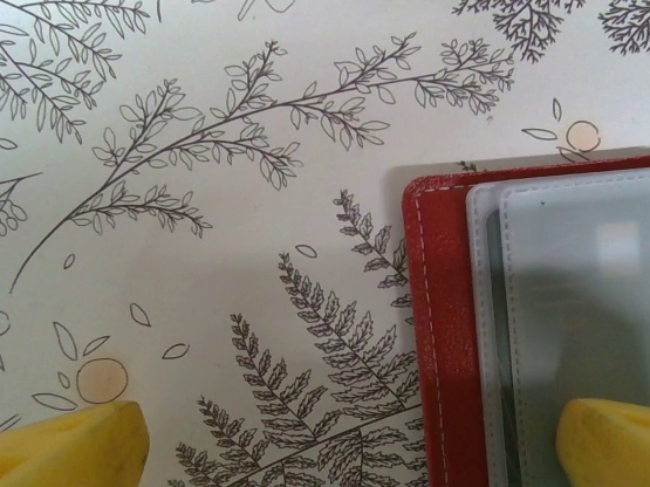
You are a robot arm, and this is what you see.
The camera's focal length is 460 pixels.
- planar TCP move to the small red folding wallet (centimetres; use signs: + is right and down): (1, -3)
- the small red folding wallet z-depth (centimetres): 10
